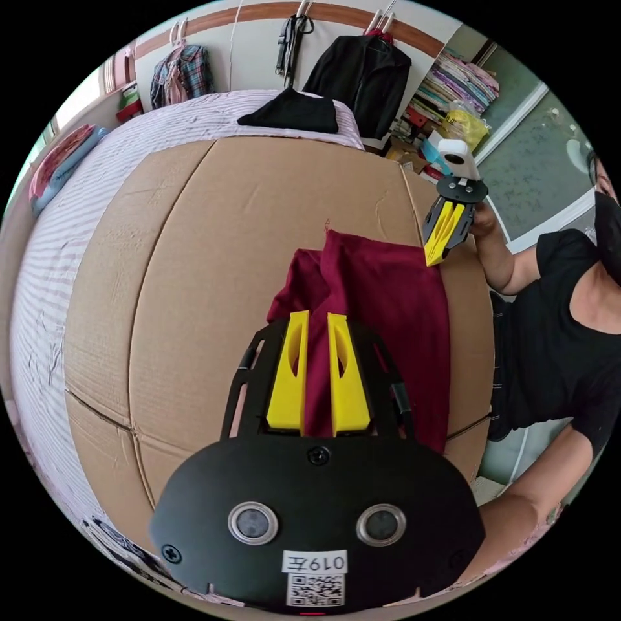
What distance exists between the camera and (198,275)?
306mm

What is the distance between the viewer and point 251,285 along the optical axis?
12.51 inches

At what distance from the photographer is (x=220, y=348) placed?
28.9 centimetres

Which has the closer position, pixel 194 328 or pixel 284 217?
pixel 194 328

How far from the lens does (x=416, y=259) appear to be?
0.354 meters

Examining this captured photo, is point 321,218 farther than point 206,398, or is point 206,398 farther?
point 321,218

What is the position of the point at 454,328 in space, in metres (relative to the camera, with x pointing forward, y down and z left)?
(0.381, 0.037, -0.358)

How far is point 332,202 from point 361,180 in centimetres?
14.4

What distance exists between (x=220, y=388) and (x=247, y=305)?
0.502 feet

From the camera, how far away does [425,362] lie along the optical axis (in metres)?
0.330

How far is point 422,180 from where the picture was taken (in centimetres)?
47.9

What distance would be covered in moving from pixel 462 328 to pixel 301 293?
0.432 metres

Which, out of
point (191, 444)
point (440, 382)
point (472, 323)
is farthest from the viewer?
point (472, 323)

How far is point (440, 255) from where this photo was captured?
324 mm

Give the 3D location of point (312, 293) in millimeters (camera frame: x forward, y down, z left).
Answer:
(318, -37, 2)

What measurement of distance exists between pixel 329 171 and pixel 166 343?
1.844ft

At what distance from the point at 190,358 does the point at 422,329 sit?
451mm

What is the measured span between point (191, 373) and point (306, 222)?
37.2 cm

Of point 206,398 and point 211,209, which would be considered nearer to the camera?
point 206,398

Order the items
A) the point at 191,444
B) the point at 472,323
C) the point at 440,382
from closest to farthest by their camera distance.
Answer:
the point at 191,444, the point at 440,382, the point at 472,323

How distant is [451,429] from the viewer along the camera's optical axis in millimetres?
333

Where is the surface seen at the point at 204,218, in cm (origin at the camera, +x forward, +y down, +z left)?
(33.1, -21.4, 24.2)

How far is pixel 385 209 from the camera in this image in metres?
0.400
